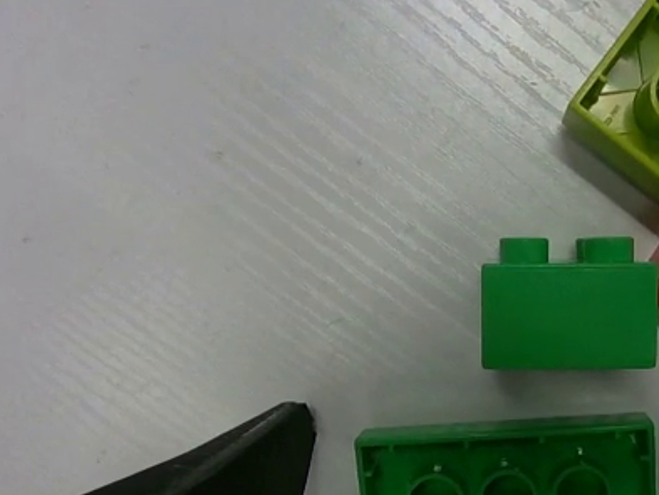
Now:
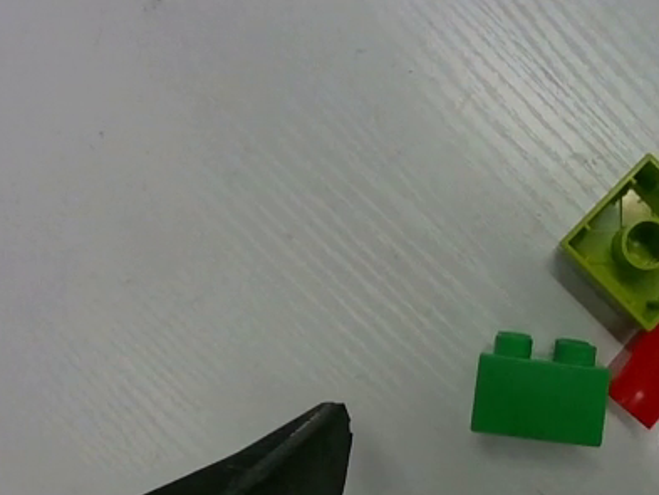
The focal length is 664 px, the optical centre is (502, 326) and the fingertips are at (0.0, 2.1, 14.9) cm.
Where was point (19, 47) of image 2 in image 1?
out of view
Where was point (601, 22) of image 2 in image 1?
out of view
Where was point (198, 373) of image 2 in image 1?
[134, 343]
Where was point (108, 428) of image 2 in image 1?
[36, 426]
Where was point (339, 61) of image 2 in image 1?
out of view
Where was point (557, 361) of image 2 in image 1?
[585, 263]
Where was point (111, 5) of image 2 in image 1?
out of view
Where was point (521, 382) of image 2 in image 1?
[540, 298]
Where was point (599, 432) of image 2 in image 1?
[651, 348]
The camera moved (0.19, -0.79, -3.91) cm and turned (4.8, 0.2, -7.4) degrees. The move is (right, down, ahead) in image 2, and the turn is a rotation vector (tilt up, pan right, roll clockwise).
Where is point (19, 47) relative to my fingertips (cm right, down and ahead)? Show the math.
Same point in image 1: out of view, so can't triangulate
Depth by eye ≈ 18.4 cm
Right of the camera ≈ -13.6 cm
Down from the camera ≈ -7.8 cm
Offset = (right, down, depth) − fingertips = (-13.6, -7.8, 18.4) − (0.0, 2.1, 14.9) = (-13.6, -9.9, 3.5) cm
If I closed now, would that point be between the fingertips? no
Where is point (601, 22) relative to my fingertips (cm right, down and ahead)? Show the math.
Same point in image 1: out of view, so can't triangulate
Depth by eye ≈ 18.1 cm
Right of the camera = (x − centre x) × depth / focal length = (601 − 502) × 18.1 / 664 = 2.7 cm
Down from the camera = (y − centre y) × depth / focal length = (22 − 326) × 18.1 / 664 = -8.3 cm
Offset = (right, down, depth) − fingertips = (2.7, -8.3, 18.1) − (0.0, 2.1, 14.9) = (2.7, -10.4, 3.2) cm
If I closed now, would that point be between the fingertips? no
